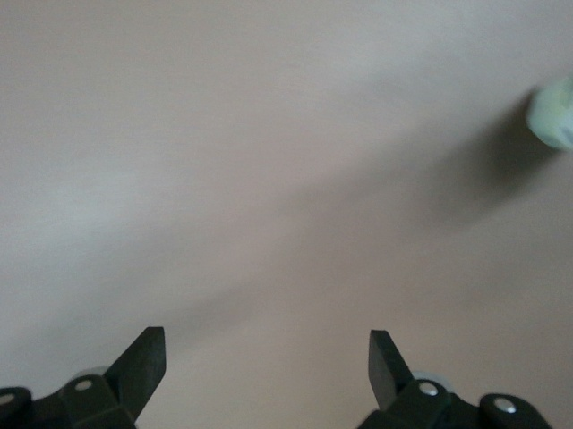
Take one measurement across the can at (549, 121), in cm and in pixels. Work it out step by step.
True size: about 5.9 cm
Opposite edges: (549, 84), (549, 146)
Size in pixels = 146 - 84 = 62 px
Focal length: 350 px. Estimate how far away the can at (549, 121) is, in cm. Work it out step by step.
Distance from the camera = focal length * true size / size in pixels = 350 * 5.9 / 62 = 33.3 cm
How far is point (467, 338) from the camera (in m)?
0.40
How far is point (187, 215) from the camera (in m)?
0.35
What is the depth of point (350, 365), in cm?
39.7
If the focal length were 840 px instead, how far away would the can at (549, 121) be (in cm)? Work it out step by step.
Distance from the camera = focal length * true size / size in pixels = 840 * 5.9 / 62 = 79.9 cm
